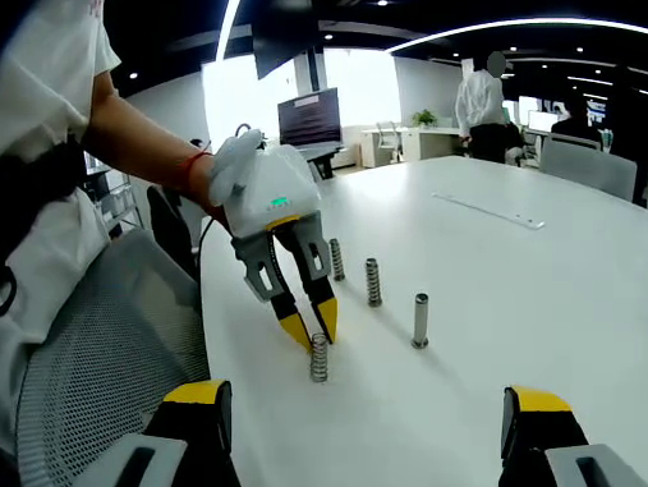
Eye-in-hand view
**How far is the spot at pixel (421,146) from me, looking through this camera?**
3638 mm

**How far is the spot at pixel (318,330) from me, looking through this camera?**
286 mm

**How far is the spot at pixel (462,104) from me, looking through this camera?**
1755 mm

**How far is the spot at pixel (266,345) from me, looking through this camera?**
278 mm

**How far is the spot at pixel (256,391) from me, looking through this camera?**
222 mm

